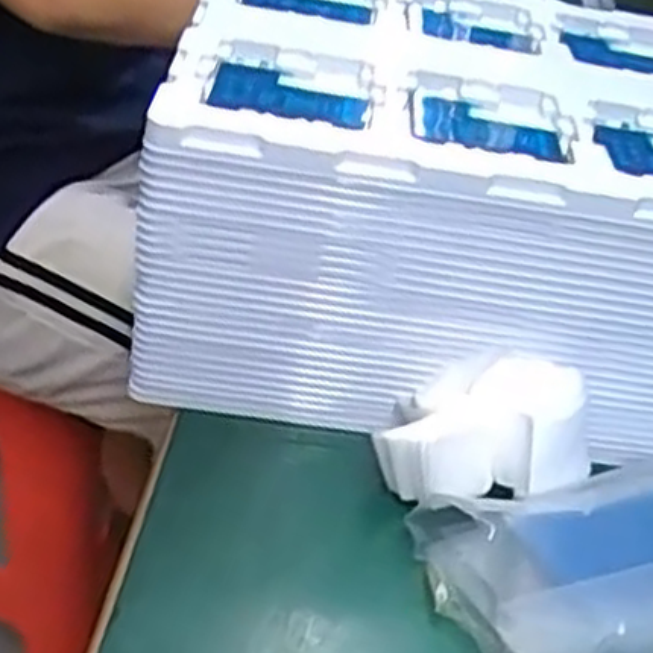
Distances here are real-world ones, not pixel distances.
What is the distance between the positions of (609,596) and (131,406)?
0.530 metres

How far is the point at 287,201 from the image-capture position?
0.478 m

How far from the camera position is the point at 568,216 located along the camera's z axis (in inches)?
18.62

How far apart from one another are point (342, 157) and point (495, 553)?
7.64 inches

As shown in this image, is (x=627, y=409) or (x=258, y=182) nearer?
(x=258, y=182)

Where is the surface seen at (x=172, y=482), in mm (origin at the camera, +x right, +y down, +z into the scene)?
(-74, 75, 516)

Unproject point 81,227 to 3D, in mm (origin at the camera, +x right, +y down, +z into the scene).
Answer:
(-198, -81, 874)

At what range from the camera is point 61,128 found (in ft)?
2.933

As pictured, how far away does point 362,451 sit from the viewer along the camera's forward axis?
54.9 cm

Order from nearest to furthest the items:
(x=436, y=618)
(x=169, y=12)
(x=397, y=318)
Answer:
(x=436, y=618) → (x=397, y=318) → (x=169, y=12)

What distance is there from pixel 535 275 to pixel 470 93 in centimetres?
11.7

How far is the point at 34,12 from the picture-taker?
752 millimetres

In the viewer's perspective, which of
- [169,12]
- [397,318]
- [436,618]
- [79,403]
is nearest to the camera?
[436,618]

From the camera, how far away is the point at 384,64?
547mm

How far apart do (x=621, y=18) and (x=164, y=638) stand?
0.464 meters

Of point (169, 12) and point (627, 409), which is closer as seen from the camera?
point (627, 409)

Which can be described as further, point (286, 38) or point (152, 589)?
point (286, 38)

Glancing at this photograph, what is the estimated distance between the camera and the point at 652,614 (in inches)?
16.70

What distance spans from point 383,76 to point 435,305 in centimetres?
12.2

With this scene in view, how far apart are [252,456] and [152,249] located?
0.380ft

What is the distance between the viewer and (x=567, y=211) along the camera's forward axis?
18.53 inches

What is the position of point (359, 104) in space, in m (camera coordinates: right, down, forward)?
(0.016, -0.108, 0.514)

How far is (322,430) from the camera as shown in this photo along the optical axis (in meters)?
0.554
